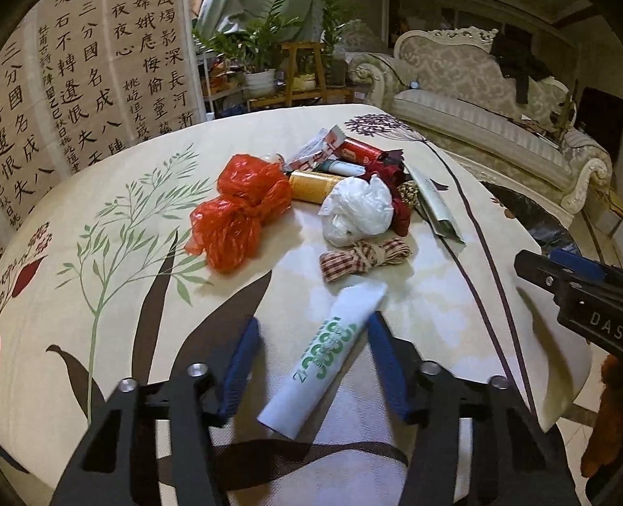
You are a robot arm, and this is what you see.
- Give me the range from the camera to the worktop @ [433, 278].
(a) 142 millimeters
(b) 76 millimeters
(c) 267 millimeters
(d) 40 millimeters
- a
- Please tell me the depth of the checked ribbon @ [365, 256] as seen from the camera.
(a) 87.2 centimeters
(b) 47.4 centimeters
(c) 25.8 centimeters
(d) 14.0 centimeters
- d
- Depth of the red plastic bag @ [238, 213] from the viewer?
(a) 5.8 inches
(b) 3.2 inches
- a
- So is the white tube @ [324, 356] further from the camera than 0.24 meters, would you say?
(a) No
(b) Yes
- a
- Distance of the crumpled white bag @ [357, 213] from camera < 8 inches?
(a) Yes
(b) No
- a
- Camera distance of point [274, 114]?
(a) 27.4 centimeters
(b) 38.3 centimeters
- b
